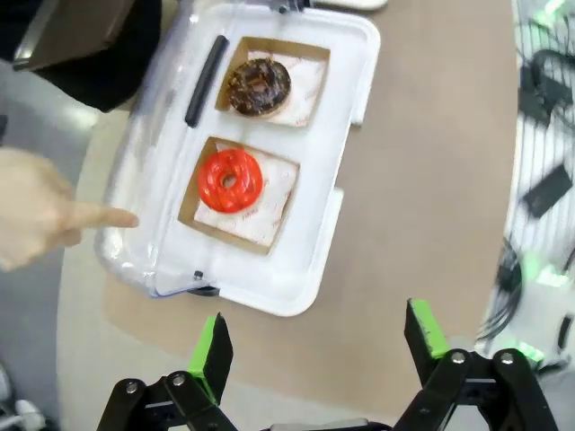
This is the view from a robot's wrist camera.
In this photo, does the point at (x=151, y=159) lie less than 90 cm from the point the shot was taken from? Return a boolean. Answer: True
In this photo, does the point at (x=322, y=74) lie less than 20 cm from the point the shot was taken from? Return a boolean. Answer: False
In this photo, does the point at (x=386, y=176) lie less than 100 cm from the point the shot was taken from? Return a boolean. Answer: True
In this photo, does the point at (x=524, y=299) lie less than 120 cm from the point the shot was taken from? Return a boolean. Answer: True
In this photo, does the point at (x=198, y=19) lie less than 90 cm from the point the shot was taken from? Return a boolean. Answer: True
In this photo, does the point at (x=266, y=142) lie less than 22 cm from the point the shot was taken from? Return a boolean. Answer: False
